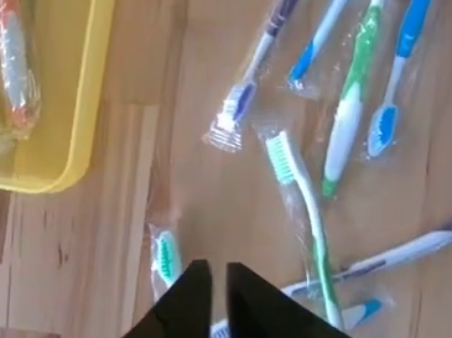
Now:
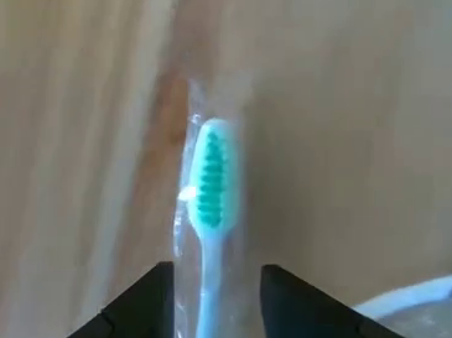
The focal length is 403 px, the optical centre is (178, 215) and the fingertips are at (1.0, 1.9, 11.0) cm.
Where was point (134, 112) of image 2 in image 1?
[136, 229]
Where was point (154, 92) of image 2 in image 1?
[143, 219]
